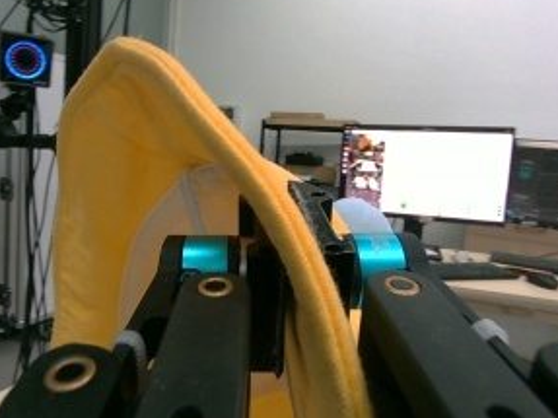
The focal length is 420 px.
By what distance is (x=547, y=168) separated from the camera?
1.64 m

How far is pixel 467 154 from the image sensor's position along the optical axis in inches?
65.22

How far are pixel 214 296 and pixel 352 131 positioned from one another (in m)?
1.76

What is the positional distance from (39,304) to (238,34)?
287.9 cm

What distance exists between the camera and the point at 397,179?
5.711 ft

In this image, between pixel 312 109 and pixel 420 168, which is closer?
pixel 420 168

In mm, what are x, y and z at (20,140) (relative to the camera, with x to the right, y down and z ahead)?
(-715, -189, 1095)

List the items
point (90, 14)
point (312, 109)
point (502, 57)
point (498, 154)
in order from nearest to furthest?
point (90, 14), point (498, 154), point (502, 57), point (312, 109)

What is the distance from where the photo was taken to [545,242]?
2159 millimetres

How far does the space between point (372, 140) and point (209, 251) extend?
1730 mm

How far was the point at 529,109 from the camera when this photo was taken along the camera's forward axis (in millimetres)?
2744

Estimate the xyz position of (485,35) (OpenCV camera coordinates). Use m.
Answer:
(1.298, -1.101, 2.800)

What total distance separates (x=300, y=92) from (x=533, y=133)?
5.149 feet

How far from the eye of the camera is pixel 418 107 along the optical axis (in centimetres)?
298.3

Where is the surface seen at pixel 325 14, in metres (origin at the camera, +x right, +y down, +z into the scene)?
(0.340, -1.452, 3.176)

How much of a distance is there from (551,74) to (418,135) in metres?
1.56

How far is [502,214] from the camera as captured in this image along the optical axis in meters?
1.65

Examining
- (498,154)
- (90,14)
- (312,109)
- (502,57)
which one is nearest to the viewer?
(90,14)

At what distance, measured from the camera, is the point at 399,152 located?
67.90 inches

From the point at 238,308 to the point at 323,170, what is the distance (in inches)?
122.44

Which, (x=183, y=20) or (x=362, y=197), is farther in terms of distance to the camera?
(x=183, y=20)

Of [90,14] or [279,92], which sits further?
[279,92]

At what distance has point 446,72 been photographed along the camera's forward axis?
289.9 cm
